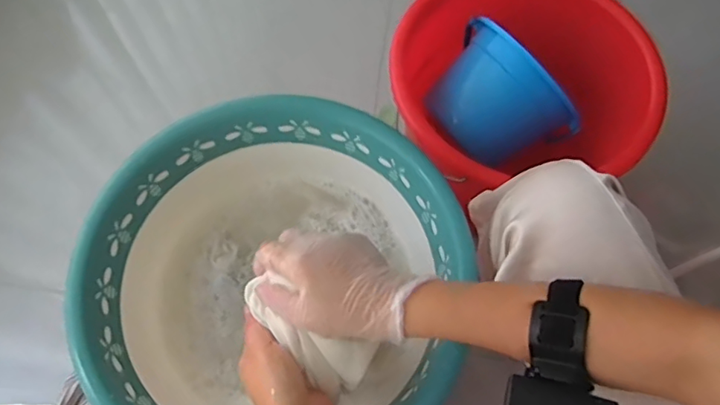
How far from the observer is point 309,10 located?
2.371 metres

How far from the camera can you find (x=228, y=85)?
7.932ft

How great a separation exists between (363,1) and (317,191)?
1.862 m

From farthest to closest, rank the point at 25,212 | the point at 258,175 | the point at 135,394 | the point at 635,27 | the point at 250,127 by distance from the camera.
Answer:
the point at 25,212 > the point at 635,27 > the point at 258,175 > the point at 250,127 > the point at 135,394

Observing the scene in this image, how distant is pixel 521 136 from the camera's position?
0.754 meters

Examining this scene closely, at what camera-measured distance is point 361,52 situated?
2.416 meters

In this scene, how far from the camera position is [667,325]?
33.5 centimetres

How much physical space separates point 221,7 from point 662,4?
64.21 inches

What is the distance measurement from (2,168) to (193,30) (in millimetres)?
1117

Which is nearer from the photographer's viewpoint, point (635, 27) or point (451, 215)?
point (451, 215)

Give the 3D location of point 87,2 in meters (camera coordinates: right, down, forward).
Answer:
(-0.751, -0.550, 1.507)

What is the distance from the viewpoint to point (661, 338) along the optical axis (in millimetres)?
334

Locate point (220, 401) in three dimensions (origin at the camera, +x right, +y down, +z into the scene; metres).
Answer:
(-0.145, 0.207, 0.563)

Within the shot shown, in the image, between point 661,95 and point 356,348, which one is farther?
point 661,95

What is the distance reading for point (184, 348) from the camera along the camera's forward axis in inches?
22.79

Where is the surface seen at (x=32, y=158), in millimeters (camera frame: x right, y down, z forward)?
(-824, -110, 1369)

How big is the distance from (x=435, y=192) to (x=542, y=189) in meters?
0.120

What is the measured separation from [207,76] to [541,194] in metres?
2.096

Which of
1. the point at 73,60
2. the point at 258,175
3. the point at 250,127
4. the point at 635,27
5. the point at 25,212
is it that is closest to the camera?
the point at 250,127

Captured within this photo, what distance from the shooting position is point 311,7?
2.366 meters

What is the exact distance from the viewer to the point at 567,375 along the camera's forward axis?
1.209 ft

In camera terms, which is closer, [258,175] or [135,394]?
[135,394]

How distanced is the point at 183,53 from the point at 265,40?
1.317ft
